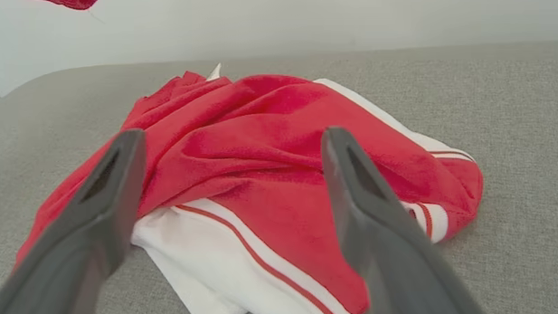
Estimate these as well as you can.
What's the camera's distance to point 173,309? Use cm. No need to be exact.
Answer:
That's 27 cm.
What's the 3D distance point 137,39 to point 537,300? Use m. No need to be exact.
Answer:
Around 0.68 m, point to point.
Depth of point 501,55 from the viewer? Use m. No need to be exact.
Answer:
About 0.39 m from the camera.
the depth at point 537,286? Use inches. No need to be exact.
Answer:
Roughly 9 in from the viewpoint.
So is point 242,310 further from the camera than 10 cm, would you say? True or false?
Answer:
True.
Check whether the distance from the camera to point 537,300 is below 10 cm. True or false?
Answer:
False.
